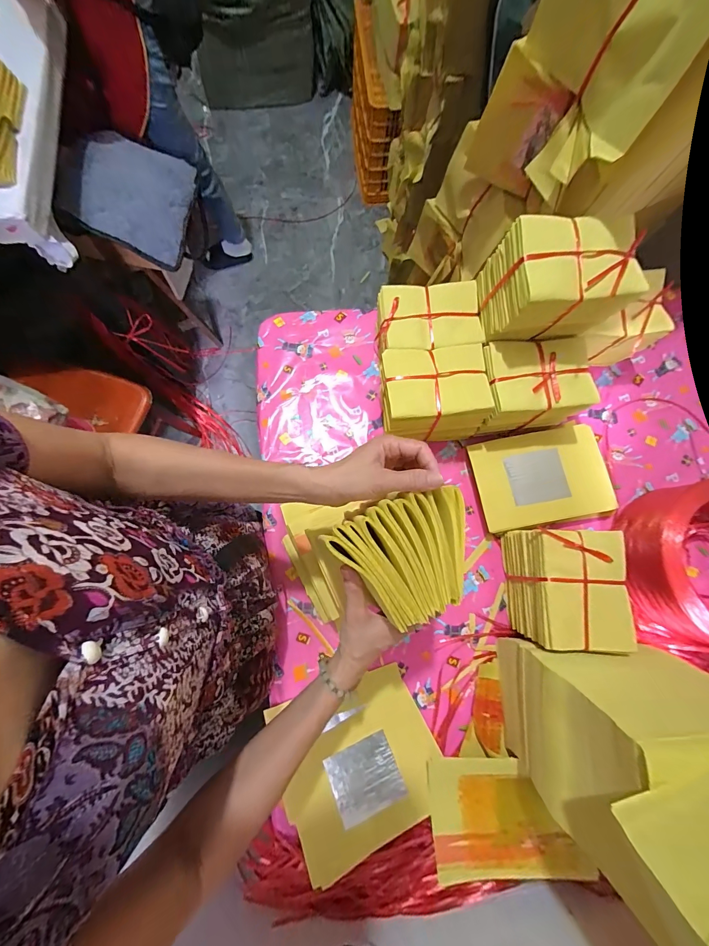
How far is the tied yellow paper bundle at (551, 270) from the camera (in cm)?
51.5
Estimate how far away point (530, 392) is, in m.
0.559
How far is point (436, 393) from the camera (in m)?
0.550
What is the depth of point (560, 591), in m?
0.495
